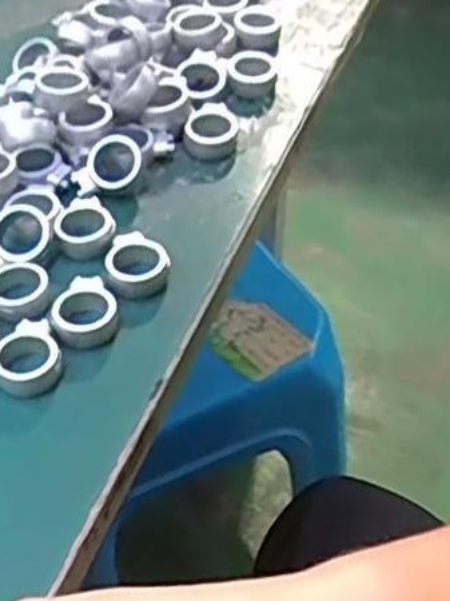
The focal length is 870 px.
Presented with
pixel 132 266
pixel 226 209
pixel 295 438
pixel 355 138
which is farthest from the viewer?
pixel 355 138

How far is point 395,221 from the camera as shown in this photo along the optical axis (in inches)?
58.27

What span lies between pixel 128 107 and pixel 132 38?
0.049 meters

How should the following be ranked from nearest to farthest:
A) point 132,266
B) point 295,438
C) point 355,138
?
point 132,266 → point 295,438 → point 355,138

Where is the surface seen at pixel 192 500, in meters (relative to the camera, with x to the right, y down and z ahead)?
(-0.039, 0.246, 1.054)

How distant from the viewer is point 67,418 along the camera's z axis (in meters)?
0.314

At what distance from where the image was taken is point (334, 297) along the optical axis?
133.8cm

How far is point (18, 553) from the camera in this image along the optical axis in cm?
27.5

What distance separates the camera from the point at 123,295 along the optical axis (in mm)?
353

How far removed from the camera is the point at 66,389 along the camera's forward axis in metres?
0.323

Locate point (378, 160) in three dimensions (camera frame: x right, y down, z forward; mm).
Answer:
(265, -239, 1594)

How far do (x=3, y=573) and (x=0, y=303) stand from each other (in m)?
0.115

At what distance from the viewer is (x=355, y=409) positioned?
1.225 m

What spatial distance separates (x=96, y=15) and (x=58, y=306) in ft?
0.668

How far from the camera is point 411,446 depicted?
119.8cm

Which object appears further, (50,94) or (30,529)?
(50,94)

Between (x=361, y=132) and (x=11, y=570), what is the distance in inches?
57.09

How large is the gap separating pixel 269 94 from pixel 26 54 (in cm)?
12.6

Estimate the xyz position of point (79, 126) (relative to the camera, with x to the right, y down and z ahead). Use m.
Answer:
(-0.069, -0.081, 0.416)

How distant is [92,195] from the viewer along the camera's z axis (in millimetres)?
394

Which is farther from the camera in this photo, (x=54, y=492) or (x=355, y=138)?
(x=355, y=138)

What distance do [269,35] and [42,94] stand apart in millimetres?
139

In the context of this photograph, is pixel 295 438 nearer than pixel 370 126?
Yes
